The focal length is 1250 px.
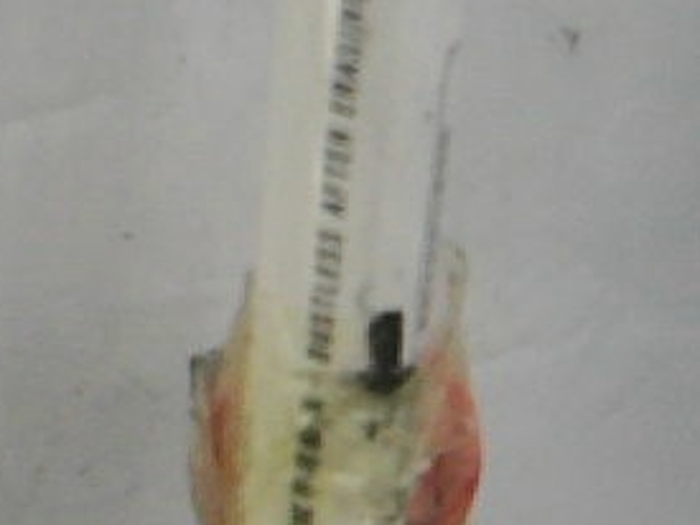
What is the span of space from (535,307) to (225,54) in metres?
0.060

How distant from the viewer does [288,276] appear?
99mm

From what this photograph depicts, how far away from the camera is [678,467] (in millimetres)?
202

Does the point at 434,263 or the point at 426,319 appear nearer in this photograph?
the point at 426,319

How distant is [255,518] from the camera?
0.337ft

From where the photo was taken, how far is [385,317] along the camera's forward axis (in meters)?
0.099

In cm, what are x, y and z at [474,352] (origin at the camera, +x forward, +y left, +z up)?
(17.2, -1.7, -1.2)

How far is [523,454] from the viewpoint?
184 mm

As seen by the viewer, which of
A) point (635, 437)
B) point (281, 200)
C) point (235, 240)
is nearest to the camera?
point (281, 200)

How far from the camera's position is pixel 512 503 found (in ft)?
0.615

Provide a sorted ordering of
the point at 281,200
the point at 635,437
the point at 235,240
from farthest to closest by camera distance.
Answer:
the point at 635,437
the point at 235,240
the point at 281,200

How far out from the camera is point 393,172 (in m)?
0.097

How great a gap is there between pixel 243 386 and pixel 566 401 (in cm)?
9.1

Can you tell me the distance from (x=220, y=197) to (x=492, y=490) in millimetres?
68

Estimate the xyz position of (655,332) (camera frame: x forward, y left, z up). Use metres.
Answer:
(0.187, -0.045, -0.010)

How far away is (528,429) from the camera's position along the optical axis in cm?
18.3

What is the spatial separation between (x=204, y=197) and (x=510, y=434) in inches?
2.51

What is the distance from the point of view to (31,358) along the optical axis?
140 mm

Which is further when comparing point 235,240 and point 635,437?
point 635,437

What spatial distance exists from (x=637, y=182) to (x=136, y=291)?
72 millimetres

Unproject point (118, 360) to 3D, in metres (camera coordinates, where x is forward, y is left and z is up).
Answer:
(0.146, 0.027, -0.011)

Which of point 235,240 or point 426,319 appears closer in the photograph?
point 426,319

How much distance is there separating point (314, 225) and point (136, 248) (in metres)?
0.049
